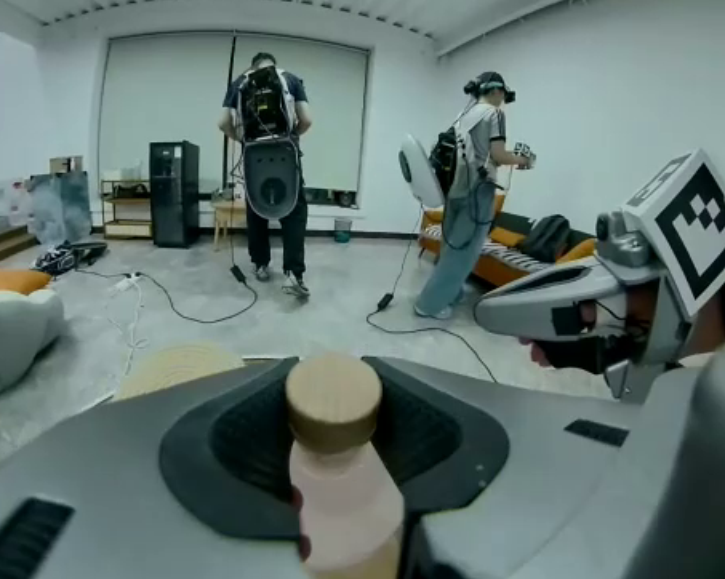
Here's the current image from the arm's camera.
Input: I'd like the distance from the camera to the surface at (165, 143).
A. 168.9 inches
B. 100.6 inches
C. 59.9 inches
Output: C
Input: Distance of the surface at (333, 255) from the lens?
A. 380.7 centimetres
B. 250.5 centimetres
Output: B
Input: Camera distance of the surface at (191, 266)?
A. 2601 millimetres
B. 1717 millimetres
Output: B
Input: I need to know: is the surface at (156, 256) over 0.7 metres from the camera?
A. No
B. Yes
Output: B
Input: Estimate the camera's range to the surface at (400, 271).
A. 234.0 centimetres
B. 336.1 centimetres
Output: A
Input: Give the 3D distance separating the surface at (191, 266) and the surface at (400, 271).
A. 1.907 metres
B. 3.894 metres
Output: A
